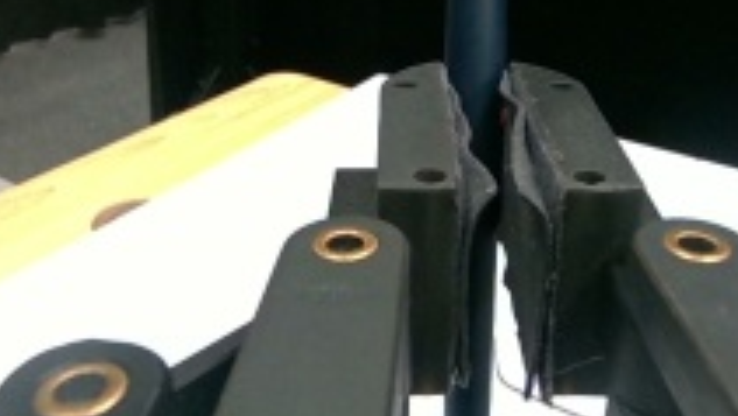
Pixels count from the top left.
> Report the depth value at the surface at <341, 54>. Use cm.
Estimated at 118.5 centimeters.
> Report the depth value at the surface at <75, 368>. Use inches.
It's roughly 2.4 inches from the lens.
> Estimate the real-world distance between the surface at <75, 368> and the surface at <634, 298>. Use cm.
I get 5.1 centimeters.
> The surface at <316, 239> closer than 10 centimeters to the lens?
yes
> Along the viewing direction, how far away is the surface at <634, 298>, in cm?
About 7.4 centimeters.
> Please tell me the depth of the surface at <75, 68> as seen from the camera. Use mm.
2416 millimeters, roughly.
